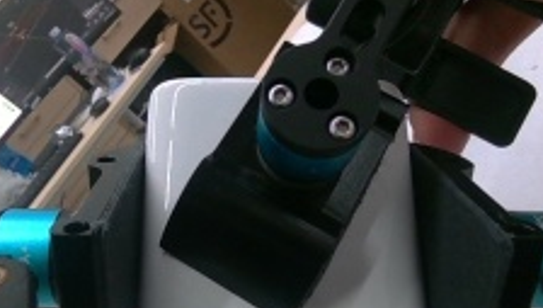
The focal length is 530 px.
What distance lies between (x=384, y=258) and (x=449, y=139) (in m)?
0.059

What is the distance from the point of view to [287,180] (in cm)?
6.9

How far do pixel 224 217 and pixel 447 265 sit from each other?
1.44 inches

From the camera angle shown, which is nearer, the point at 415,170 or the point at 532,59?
the point at 415,170

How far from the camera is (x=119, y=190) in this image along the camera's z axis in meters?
0.080

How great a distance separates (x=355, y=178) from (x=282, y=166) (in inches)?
0.44

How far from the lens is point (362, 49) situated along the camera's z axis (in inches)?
2.89

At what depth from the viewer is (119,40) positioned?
2674 mm

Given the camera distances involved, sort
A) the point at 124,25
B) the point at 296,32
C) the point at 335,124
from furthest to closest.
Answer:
the point at 124,25 → the point at 296,32 → the point at 335,124

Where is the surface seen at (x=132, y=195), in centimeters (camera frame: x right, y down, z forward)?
(-2.2, 0.7, 8.3)

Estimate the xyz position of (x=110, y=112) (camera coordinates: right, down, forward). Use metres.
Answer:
(-0.467, -0.119, 1.496)

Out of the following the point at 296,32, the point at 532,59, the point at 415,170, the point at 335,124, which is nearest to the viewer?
the point at 335,124

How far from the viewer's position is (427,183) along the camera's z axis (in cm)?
8.8

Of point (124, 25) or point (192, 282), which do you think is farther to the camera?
point (124, 25)

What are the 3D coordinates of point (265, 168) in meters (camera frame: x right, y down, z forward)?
(-0.001, 0.002, 0.070)

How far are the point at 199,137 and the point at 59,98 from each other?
2.605 metres

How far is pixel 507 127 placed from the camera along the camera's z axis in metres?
0.130

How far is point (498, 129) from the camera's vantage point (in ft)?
0.430

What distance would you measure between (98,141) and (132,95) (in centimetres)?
18.1

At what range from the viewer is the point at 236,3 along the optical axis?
9.106ft

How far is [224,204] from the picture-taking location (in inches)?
2.75

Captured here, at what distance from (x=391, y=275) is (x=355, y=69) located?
0.116 feet
